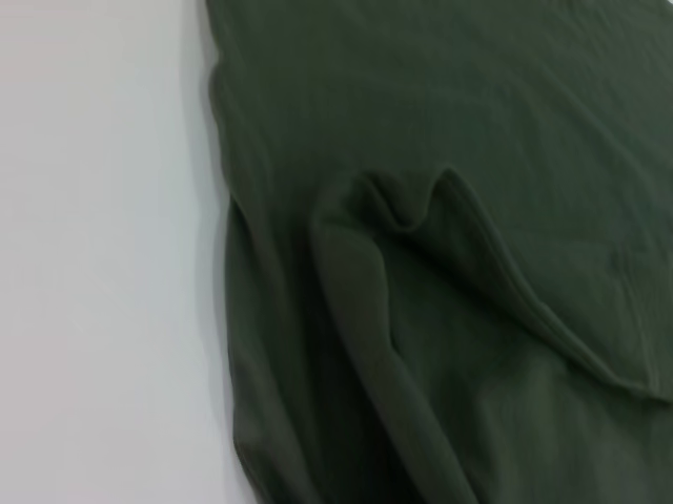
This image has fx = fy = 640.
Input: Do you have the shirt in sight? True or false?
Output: true
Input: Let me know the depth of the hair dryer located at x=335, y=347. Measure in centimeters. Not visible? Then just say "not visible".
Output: not visible
